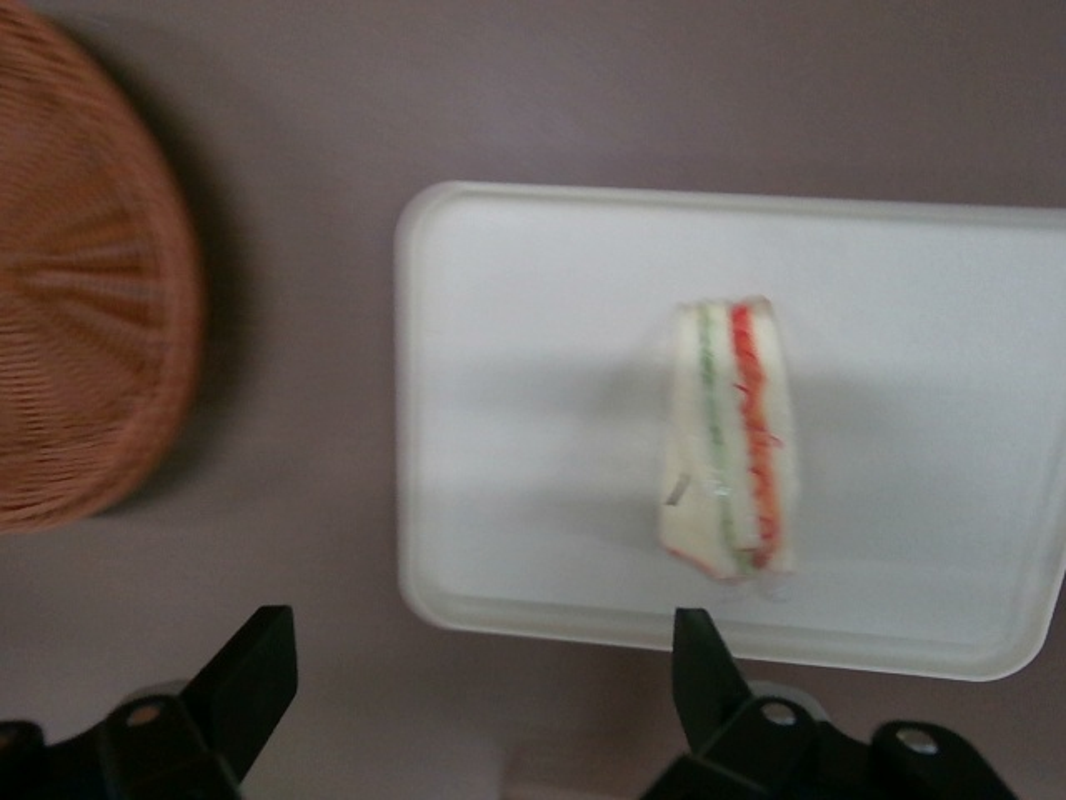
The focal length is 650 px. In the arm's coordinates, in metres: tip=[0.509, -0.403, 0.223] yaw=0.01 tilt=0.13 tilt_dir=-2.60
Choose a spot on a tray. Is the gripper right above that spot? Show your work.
Tray: pixel (533, 419)
Where the gripper would land: (555, 414)
Offset right in the image ≈ -0.012 m
Offset up in the image ≈ -0.004 m
Image right, in the arm's axes = (cos(yaw), sin(yaw)) = (cos(0.01), sin(0.01)) = (1.000, 0.010)
Image up, in the arm's axes = (-sin(yaw), cos(yaw)) = (-0.010, 1.000)
Move = offset right × image right + offset up × image up = -0.012 × (1.000, 0.010) + (-0.004) × (-0.010, 1.000) = (-0.012, -0.004) m
Goal = tip + move = (0.509, -0.403) + (-0.012, -0.004) = (0.497, -0.407) m
Distance to move = √((-0.012)² + (-0.004)²) = 0.013 m
Lined up (within 0.02 m)? 0.013 < 0.02, so yes
